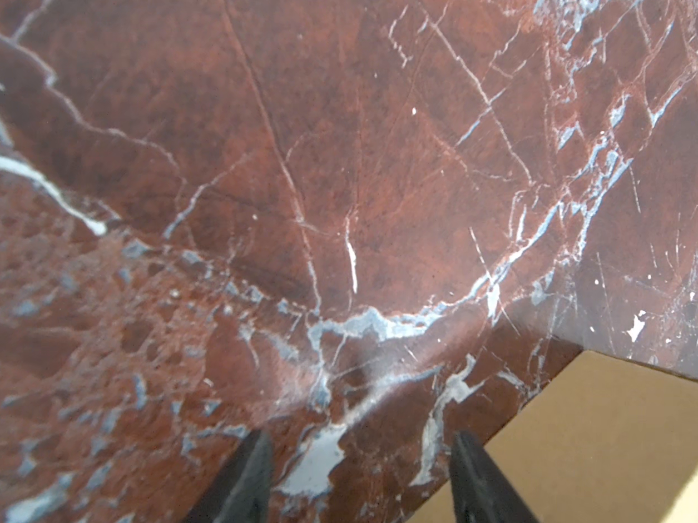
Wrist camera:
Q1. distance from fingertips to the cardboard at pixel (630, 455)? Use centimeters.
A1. 8.0 centimeters

